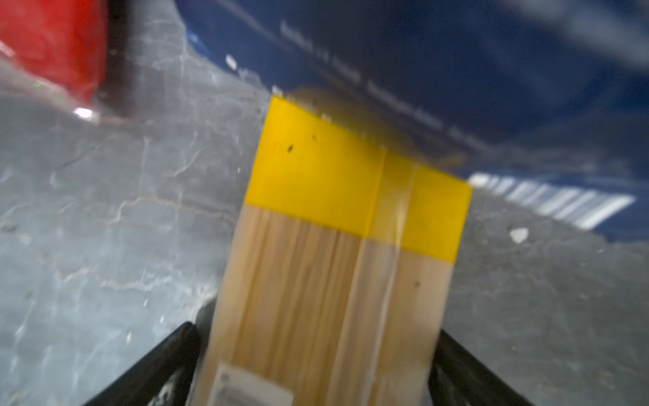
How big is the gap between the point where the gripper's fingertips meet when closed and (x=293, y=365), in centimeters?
2.7

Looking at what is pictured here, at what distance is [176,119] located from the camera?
0.102 m

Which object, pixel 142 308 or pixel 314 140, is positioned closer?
pixel 314 140

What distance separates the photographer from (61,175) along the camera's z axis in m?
0.101

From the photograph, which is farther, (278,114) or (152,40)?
(152,40)

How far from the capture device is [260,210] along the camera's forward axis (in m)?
0.078

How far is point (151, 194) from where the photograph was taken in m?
0.100

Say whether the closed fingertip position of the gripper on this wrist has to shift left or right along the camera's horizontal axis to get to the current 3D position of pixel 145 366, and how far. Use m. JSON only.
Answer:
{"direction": "left", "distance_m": 0.049}

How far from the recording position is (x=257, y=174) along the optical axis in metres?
0.080

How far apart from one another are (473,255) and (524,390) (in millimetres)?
57

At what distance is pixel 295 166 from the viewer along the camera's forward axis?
0.249 feet

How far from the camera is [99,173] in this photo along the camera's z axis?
0.101 m

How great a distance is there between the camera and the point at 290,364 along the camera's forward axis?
0.225 feet

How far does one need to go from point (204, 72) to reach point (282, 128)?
5.6cm

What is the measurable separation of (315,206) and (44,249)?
0.122 meters

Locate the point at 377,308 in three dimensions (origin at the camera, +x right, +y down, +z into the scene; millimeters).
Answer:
(20, 30, 69)

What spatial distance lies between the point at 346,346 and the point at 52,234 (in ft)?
0.429

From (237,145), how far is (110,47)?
0.073m

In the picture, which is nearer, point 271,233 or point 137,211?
point 271,233

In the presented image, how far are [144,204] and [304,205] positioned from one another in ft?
0.248

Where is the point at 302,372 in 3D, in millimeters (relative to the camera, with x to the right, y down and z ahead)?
(-3, 47, 68)

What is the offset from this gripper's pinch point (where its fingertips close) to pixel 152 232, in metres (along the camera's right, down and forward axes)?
(-0.069, -0.038, 0.005)

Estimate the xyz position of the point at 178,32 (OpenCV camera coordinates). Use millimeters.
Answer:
(-61, -73, 104)

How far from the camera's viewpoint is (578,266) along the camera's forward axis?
9.9 centimetres
